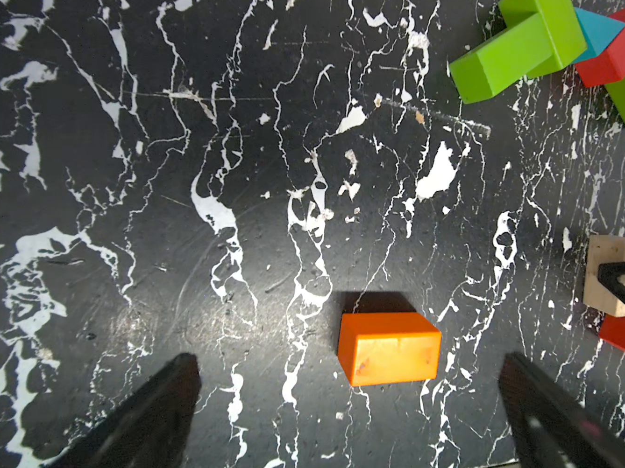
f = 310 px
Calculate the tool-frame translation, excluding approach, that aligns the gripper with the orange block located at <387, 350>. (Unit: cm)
right: 2.2 centimetres, then down: 7.3 centimetres
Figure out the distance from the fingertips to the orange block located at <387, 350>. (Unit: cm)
10.0 centimetres
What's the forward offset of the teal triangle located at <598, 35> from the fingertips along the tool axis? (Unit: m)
0.187 metres
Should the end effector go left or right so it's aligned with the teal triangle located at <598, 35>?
right
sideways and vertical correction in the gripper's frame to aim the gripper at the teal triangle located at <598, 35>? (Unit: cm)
right: 17.8 centimetres, then up: 8.2 centimetres
